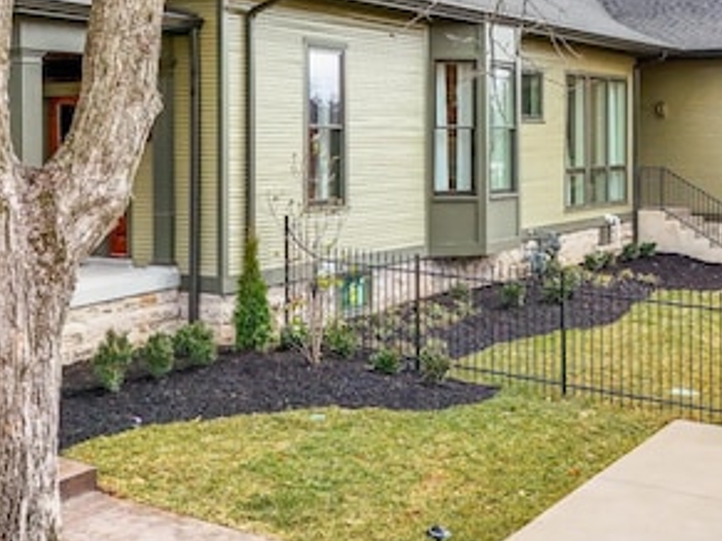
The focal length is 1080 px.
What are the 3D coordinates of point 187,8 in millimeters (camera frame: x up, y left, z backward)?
(2757, 1829, -11122)

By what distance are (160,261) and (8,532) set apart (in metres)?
7.12

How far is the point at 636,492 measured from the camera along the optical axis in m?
7.23

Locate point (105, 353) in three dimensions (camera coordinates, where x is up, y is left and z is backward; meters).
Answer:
(-0.73, 2.27, -9.59)

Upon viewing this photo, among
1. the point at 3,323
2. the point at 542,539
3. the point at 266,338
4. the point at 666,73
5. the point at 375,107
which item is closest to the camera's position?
the point at 3,323

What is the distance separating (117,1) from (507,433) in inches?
193

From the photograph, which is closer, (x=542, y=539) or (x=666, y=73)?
(x=542, y=539)

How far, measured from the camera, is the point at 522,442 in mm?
8268

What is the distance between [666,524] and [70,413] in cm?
465

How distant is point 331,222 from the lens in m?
12.7

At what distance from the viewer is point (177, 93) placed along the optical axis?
11387 millimetres

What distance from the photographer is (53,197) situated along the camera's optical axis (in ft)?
15.7

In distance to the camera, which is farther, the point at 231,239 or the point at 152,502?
the point at 231,239

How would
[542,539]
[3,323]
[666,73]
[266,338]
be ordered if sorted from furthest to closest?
[666,73] > [266,338] > [542,539] > [3,323]

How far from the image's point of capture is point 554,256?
53.9 ft

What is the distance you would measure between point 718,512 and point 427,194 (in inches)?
323

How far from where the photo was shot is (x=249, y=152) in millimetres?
11350

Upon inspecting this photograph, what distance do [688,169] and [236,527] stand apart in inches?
635

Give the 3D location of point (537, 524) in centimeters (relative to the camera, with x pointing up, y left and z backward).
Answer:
(-149, -103, -659)

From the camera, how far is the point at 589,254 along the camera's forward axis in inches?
740

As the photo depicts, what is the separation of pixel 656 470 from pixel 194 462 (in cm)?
320

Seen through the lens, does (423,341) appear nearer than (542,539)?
No

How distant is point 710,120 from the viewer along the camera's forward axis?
20272mm
